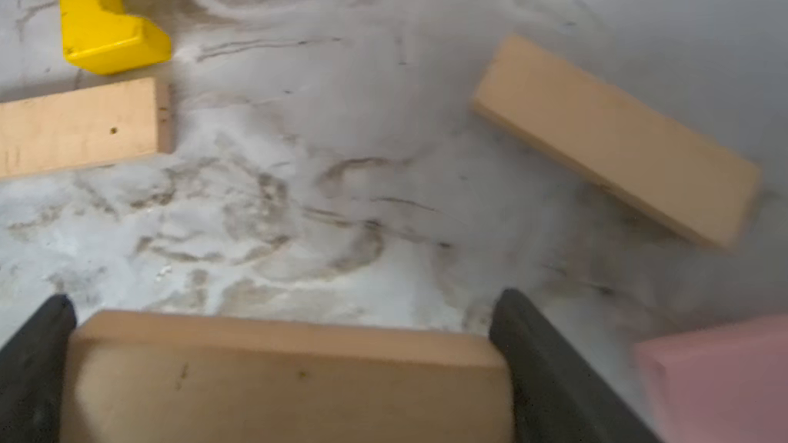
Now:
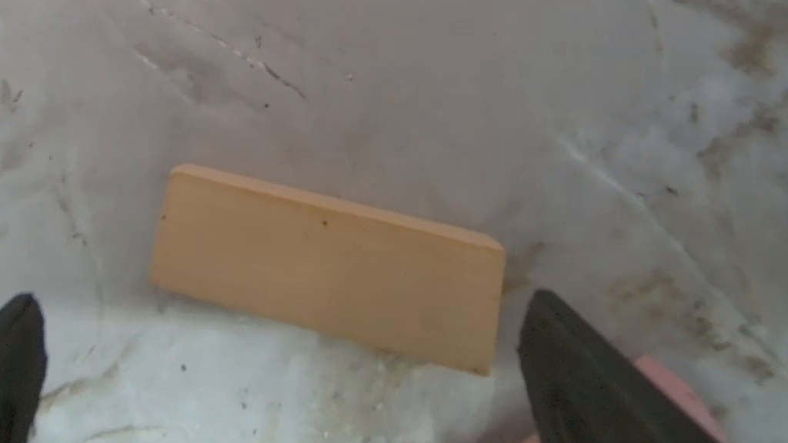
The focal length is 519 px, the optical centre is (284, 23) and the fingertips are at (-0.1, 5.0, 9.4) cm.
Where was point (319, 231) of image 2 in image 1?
[615, 108]
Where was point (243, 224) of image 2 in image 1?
[558, 85]
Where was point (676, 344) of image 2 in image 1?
out of view
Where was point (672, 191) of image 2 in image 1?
out of view
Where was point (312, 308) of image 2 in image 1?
[599, 154]
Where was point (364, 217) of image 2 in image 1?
[654, 110]
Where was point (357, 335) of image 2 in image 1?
[625, 188]
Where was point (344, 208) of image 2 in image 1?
[635, 102]
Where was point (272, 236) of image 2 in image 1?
[579, 100]
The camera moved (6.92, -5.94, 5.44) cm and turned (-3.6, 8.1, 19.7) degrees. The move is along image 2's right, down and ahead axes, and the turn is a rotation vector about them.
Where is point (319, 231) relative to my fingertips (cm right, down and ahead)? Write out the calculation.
Same point in image 1: (615, 108)
Lens distortion: small
With the camera's turn undone = (615, 108) rotated by (3.6, -8.1, -19.7) degrees = (523, -25)
Shift in y = -25 − 231 = -256 px
Pixels from centre = -25 − 23 = -48 px
Depth = (focal length × move down − pixels from centre × move ahead) / shift = (519 × (-5.94) − (-48) × 5.44) / (-256) = (-3082.86 − (-261.12)) / (-256) = -2821.74 / (-256) = 11.0 cm
Right of the camera ≈ 0.7 cm
Down from the camera ≈ 4.1 cm
Offset = (right, down, depth) − fingertips = (0.7, 4.1, 11.0) − (-0.1, 5.0, 9.4) = (0.8, -0.9, 1.6) cm
Between the fingers? no
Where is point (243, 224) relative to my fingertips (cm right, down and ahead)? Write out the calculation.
Same point in image 1: (558, 85)
Lens distortion: small
With the camera's turn undone = (558, 85) rotated by (3.6, -8.1, -19.7) degrees = (470, -28)
Shift in y = -28 − 224 = -252 px
Pixels from centre = -28 − 23 = -51 px
Depth = (focal length × move down − pixels from centre × move ahead) / shift = (519 × (-5.94) − (-51) × 5.44) / (-252) = (-3082.86 − (-277.44)) / (-252) = -2805.42 / (-252) = 11.1 cm
Right of the camera ≈ -0.9 cm
Down from the camera ≈ 4.0 cm
Offset = (right, down, depth) − fingertips = (-0.9, 4.0, 11.1) − (-0.1, 5.0, 9.4) = (-0.8, -1.0, 1.7) cm
Between the fingers? no
